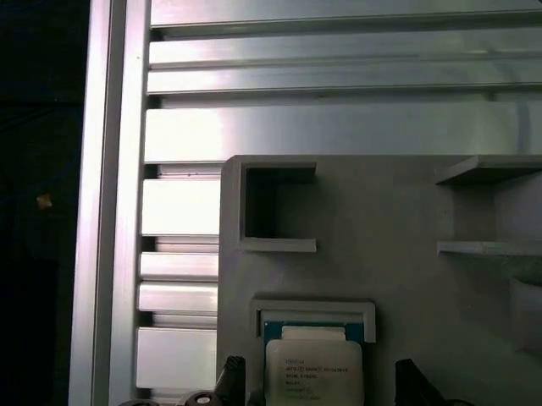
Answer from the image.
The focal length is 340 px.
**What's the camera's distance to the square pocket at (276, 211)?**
16.9 cm

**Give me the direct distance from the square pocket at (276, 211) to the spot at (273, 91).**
6.6 cm

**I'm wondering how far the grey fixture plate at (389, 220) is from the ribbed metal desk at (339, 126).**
5.5 cm

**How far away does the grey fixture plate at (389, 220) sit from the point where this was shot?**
16.4 cm

